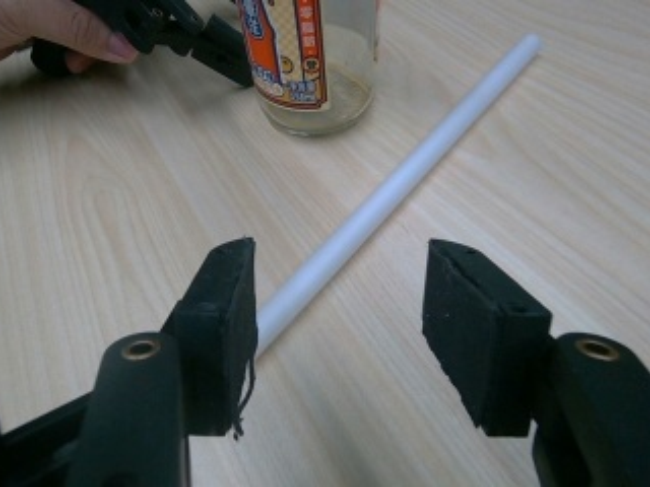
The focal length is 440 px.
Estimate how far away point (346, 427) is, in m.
0.144
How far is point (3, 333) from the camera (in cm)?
17.6
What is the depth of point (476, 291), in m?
0.078
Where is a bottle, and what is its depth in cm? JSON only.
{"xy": [309, 35], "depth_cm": 18.0}
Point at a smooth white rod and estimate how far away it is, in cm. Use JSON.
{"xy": [291, 299], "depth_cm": 16.7}
